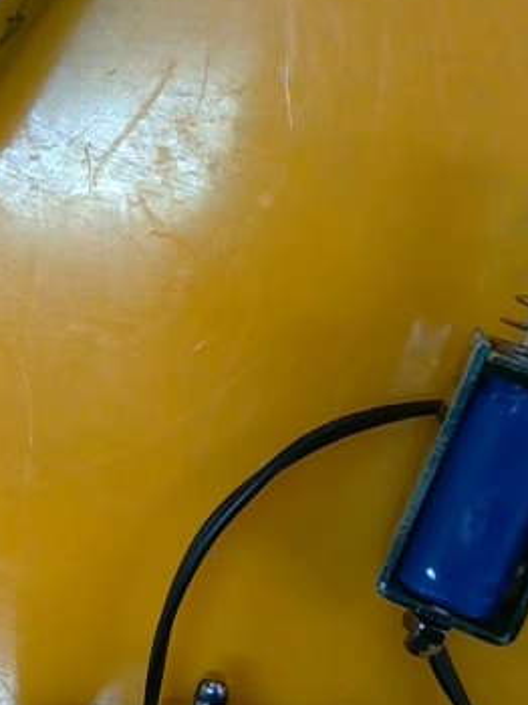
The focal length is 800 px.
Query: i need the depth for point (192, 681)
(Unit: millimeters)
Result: 106 mm
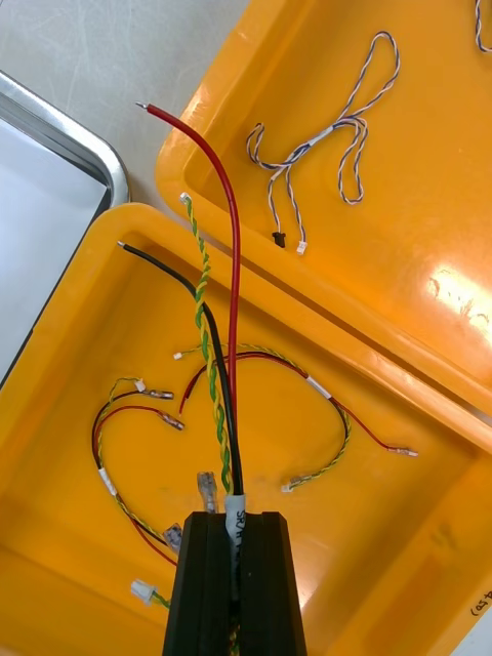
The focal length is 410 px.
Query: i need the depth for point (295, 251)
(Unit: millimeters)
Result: 285 mm
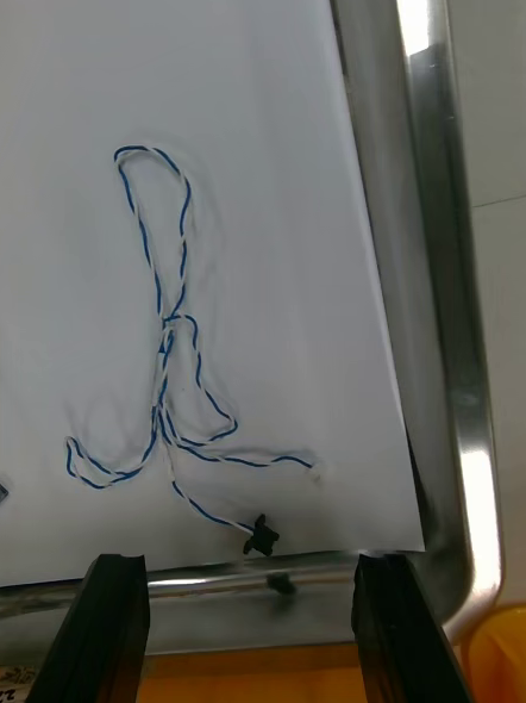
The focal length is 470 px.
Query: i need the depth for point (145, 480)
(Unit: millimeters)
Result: 185 mm
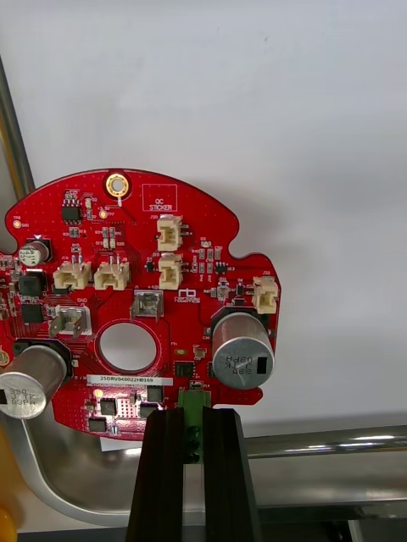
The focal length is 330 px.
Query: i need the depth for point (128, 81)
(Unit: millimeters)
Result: 114 mm
